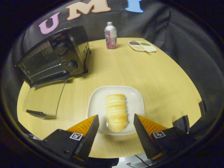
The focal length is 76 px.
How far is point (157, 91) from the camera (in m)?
0.22
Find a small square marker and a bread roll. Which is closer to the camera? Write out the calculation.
Small square marker: pixel (76, 136), depth ≈ 5.9 cm
Bread roll: pixel (116, 112), depth ≈ 16.4 cm
Comparison: 5.9 < 16.4
Closer: small square marker
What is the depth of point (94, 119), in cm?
12.2
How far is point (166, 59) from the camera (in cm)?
32.8
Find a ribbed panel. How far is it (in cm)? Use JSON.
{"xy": [82, 126], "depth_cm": 9.3}
